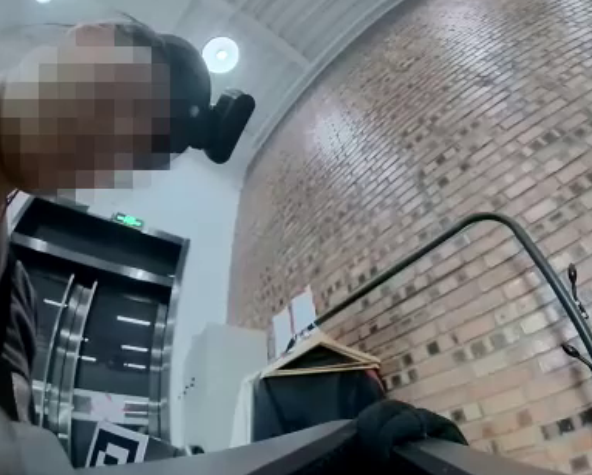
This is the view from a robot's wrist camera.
camera-to-spot at (364, 316) distance = 3.1ft
est. distance the spot at (364, 316) to the spot at (249, 268) = 5.2ft
camera depth of the spot at (210, 310) = 8.1ft
the spot at (234, 341) minus the spot at (350, 235) depth = 0.8ft
